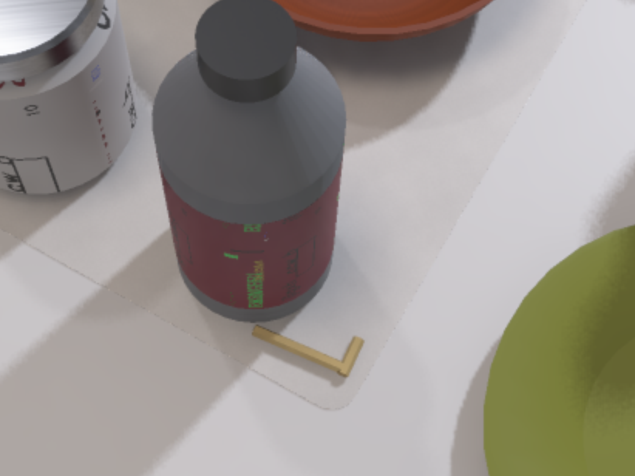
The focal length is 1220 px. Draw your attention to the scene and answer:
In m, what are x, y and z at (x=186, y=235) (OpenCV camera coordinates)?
(-0.047, -0.001, 0.436)

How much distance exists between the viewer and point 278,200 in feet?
1.284

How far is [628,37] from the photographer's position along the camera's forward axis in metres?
0.551

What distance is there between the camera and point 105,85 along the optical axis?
0.464 metres

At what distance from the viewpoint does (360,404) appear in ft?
1.562

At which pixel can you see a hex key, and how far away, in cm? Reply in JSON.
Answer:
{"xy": [314, 354], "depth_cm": 47.9}

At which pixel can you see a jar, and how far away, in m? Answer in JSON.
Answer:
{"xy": [17, 42], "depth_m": 0.421}

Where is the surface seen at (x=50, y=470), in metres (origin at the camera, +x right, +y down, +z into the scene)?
(-0.101, 0.088, 0.462)

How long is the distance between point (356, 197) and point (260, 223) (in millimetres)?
115

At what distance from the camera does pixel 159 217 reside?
1.661 ft

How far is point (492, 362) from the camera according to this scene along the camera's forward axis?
18.44 inches

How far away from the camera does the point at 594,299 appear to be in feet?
1.590

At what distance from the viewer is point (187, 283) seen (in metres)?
0.487
